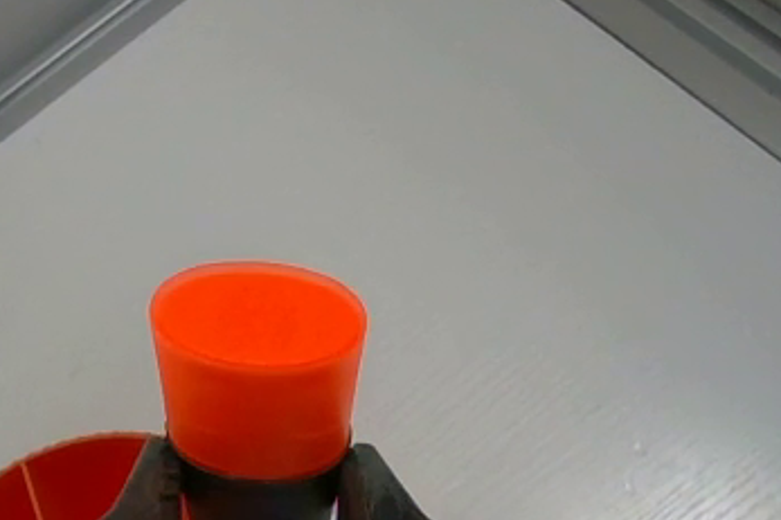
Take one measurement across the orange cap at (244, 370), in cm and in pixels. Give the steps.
True size ≈ 2.7 cm
Edge pixels: (160, 370), (356, 370)
Apparent size = 356 - 160 = 196 px
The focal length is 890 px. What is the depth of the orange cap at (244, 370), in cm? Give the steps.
Distance = focal length × true size / apparent size = 890 × 2.7 / 196 = 12.3 cm
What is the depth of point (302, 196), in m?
0.404
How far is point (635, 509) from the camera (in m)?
0.320
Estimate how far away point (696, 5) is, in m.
0.404
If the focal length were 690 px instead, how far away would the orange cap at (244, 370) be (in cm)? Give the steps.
Distance = focal length × true size / apparent size = 690 × 2.7 / 196 = 9.5 cm
